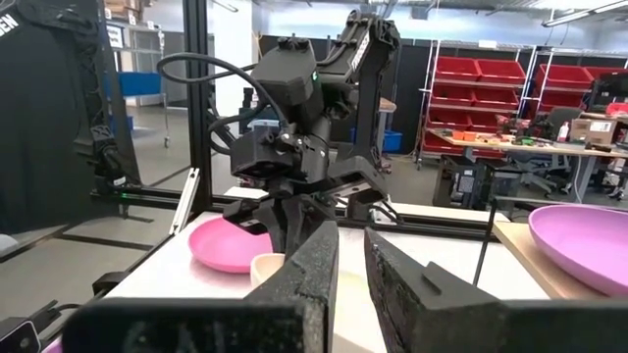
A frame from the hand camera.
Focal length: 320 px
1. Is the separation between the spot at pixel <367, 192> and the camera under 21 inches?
yes
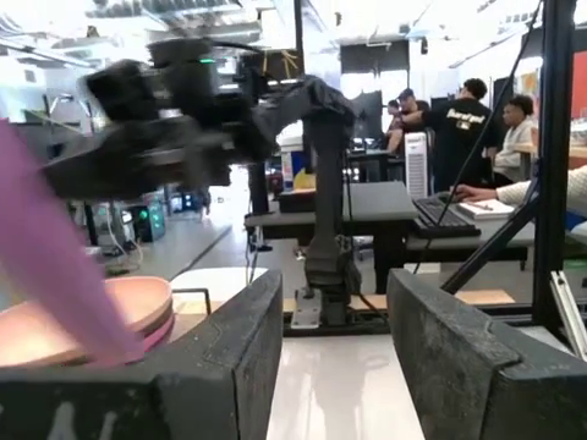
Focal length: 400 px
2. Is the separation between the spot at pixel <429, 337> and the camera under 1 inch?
no
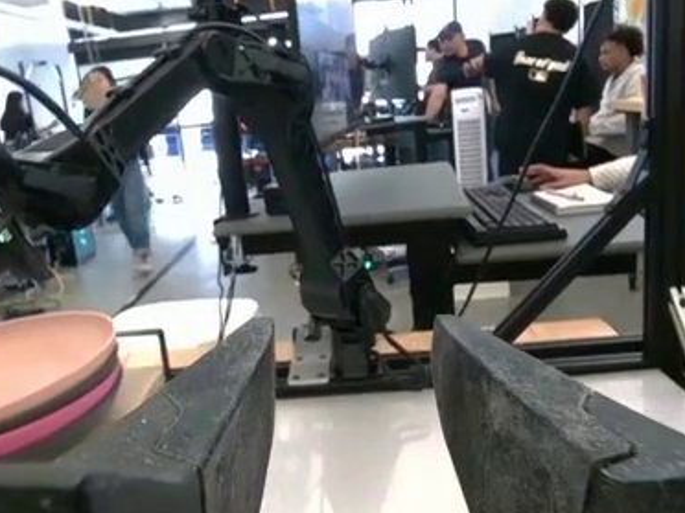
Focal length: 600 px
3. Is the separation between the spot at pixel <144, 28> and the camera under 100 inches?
no
